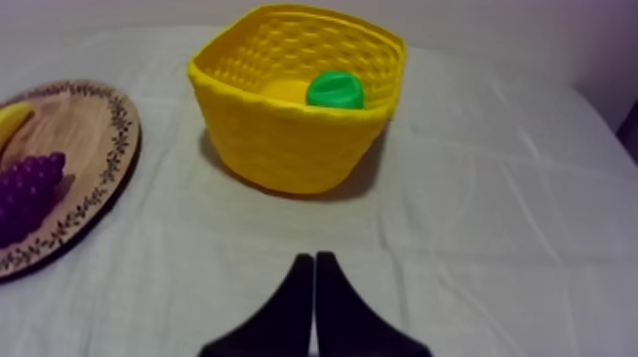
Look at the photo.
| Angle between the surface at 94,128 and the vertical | 80 deg |
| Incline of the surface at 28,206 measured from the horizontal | 71 deg |
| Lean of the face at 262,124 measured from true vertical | 7 deg |
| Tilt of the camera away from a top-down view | 45 deg |
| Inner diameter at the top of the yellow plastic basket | 8.5 in |
